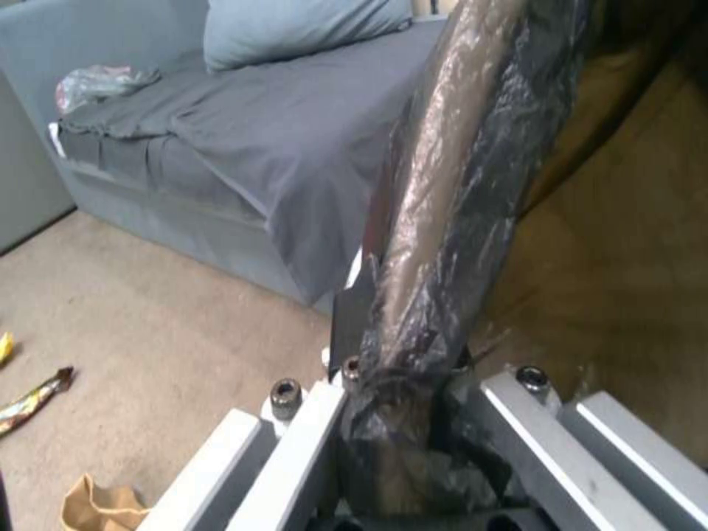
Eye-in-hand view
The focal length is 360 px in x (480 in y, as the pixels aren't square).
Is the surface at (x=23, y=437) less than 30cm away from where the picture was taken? No
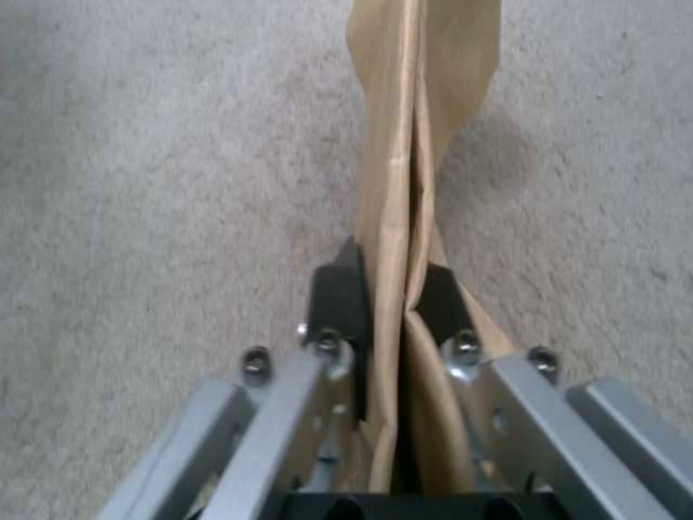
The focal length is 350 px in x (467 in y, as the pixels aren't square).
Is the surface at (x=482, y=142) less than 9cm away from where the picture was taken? No
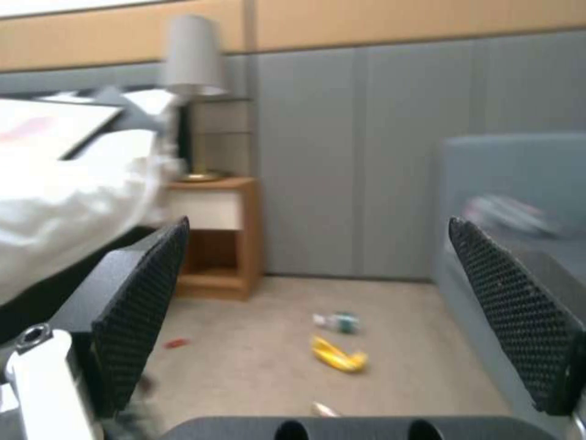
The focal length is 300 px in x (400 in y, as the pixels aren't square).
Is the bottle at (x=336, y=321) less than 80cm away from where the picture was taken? No
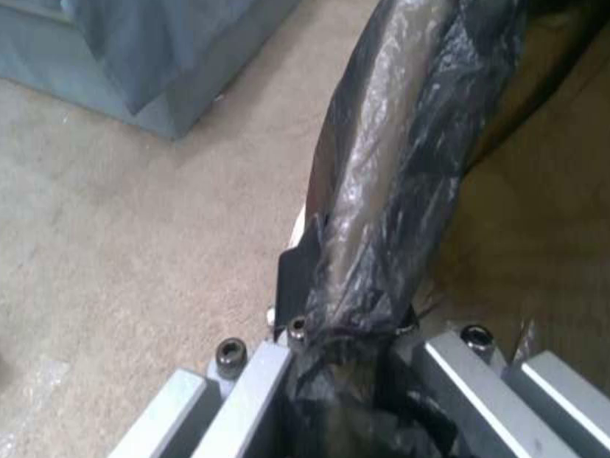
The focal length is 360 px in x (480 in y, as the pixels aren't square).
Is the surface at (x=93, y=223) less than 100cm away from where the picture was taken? Yes
